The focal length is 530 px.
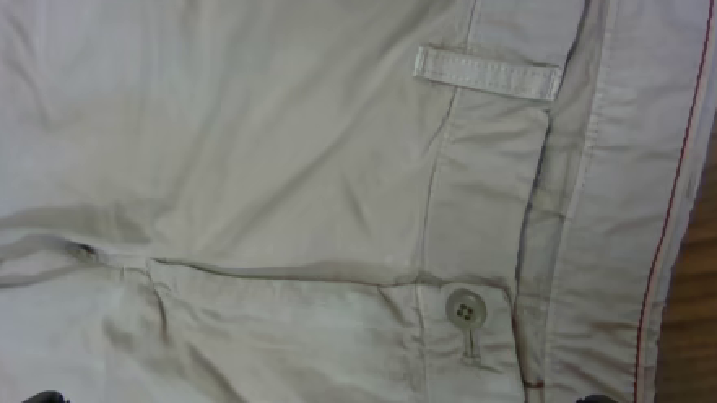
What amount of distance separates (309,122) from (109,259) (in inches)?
6.33

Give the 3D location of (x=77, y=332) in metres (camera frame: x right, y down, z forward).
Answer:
(-0.186, 0.087, 0.332)

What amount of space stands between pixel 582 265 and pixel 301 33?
0.541 feet

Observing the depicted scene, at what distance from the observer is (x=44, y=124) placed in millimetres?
333

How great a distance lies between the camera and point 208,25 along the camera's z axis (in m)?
0.280

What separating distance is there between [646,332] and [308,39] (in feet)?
0.634

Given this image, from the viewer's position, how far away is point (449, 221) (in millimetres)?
235

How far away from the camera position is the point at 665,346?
0.206 m

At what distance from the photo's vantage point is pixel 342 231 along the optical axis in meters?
0.255

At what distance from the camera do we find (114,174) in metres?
0.311

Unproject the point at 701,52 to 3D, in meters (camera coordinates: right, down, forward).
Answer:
(0.122, -0.053, 0.198)

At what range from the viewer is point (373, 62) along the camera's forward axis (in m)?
0.246

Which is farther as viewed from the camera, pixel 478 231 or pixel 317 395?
pixel 317 395

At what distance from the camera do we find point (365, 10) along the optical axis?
24.6 cm

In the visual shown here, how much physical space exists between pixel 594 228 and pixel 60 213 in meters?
0.311

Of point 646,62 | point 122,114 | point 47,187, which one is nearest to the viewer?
point 646,62

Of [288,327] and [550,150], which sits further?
[288,327]

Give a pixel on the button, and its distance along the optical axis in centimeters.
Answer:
(465, 311), 23.4 centimeters
